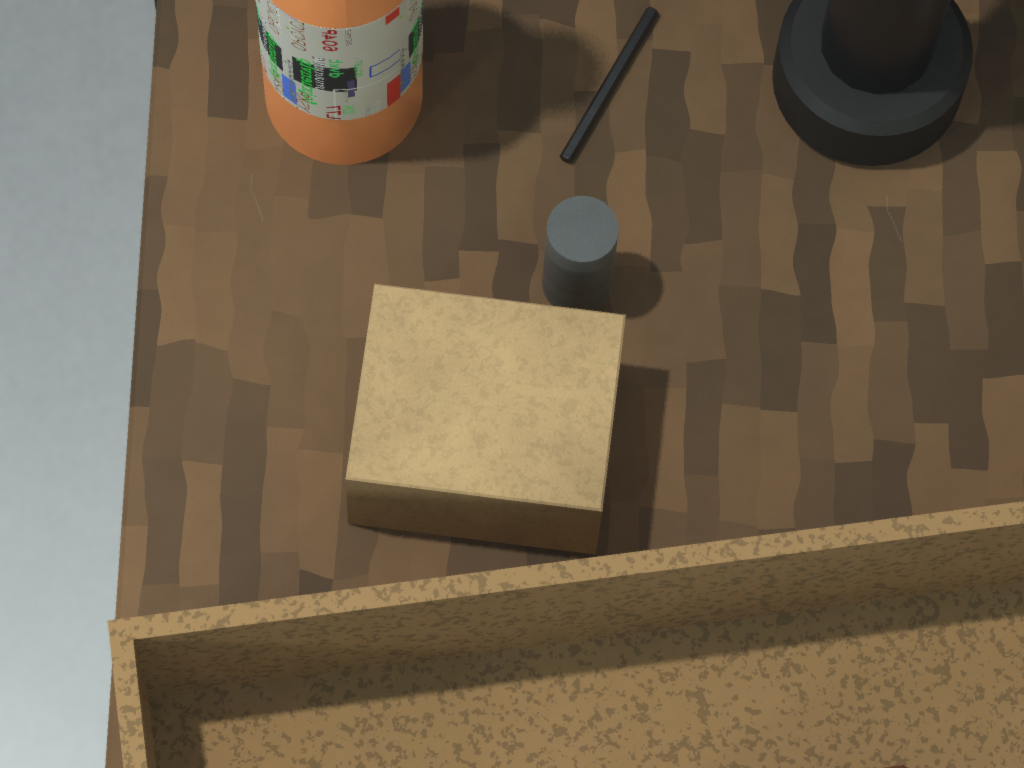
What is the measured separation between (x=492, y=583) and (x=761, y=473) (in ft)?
0.464

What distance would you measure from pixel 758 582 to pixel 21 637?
1006 mm

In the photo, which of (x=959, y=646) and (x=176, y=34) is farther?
(x=176, y=34)

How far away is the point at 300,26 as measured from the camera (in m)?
1.227

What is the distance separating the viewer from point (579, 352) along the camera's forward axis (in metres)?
1.252

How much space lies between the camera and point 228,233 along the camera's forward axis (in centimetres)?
132.0

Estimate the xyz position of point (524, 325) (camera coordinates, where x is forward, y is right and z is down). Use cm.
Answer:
(125.5, 0.4, -2.1)

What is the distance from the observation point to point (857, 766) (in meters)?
1.250

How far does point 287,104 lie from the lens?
51.10 inches

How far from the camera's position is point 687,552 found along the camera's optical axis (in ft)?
3.940

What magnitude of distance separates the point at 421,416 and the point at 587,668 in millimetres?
109

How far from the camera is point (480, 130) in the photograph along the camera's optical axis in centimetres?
133.7

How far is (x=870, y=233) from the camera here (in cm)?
132.6

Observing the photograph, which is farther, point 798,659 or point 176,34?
point 176,34

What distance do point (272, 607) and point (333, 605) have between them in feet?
0.068

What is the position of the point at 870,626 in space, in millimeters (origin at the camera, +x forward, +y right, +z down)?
(1268, 129, 87)

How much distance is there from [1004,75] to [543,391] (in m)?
0.239

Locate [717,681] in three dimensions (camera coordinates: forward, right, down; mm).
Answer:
(1260, 73, 106)

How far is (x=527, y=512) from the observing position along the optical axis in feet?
4.078

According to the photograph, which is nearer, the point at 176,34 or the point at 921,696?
the point at 921,696

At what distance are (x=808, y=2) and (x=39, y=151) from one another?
40.73 inches
